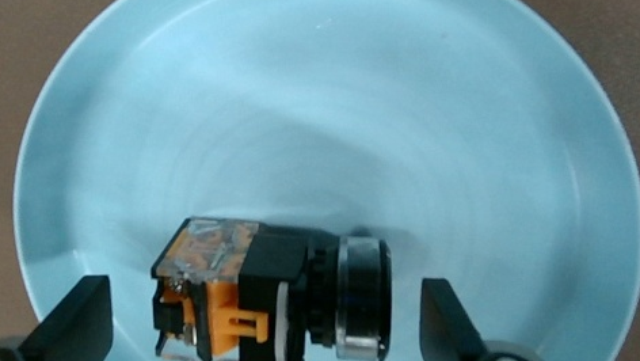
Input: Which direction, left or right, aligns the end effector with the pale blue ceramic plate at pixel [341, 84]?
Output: right
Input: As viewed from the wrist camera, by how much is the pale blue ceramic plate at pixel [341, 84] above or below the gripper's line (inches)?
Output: up: 2.7 inches
